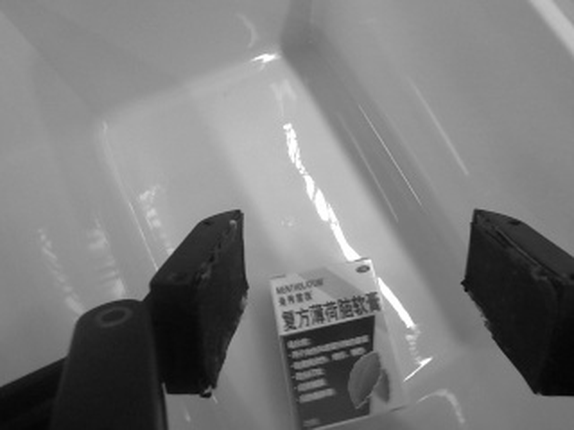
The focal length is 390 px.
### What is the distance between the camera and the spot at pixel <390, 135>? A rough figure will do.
23 cm.

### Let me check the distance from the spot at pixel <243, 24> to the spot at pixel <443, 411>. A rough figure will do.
24 cm.

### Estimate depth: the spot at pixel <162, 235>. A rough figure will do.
22 cm.

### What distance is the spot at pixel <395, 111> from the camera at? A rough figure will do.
22 cm.

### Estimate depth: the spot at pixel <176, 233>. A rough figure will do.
22 cm.

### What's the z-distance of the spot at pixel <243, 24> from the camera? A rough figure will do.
23 cm.

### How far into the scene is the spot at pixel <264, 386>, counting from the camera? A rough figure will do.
20 cm.

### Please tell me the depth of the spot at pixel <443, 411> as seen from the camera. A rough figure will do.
20 cm.

